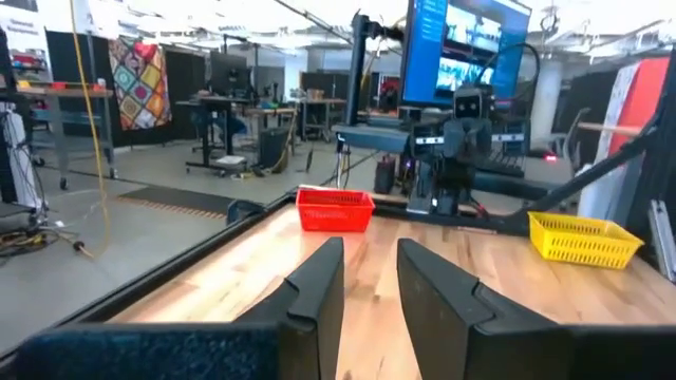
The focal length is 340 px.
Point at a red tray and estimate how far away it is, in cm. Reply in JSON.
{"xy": [334, 210], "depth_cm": 65.9}
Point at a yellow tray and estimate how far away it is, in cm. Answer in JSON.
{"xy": [571, 239], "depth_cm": 58.0}
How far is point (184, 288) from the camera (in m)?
0.452
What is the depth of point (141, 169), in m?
4.267
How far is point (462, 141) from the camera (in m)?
0.521
